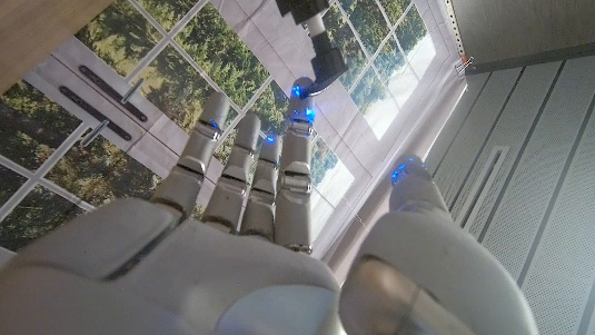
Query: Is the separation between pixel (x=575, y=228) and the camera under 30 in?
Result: No
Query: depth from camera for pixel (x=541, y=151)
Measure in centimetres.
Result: 129.1 cm from the camera.
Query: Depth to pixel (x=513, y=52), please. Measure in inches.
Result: Approximately 68.3 in.
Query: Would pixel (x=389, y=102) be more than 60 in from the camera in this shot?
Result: No
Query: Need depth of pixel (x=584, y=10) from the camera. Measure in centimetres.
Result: I'd estimate 134.6 cm.
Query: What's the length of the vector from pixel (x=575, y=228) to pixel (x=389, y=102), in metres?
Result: That's roughly 0.970 m.
